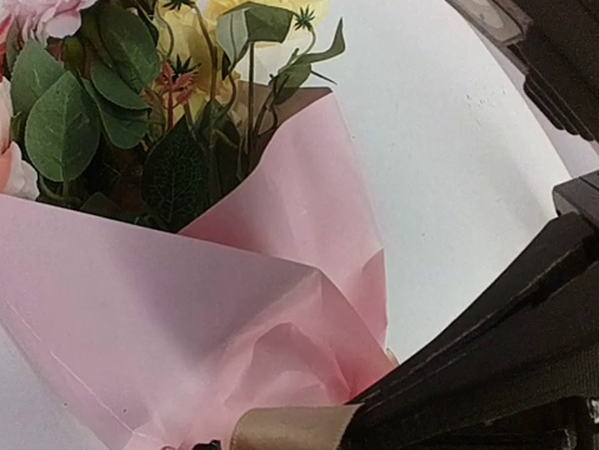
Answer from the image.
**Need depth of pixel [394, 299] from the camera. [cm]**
Around 27.8 cm

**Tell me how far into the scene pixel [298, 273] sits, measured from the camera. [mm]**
Around 131 mm

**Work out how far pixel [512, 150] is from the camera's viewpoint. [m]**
Around 0.444 m

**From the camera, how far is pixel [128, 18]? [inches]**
Around 6.5 in

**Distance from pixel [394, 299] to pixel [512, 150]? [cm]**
Around 28.0 cm

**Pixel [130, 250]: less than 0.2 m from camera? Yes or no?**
Yes

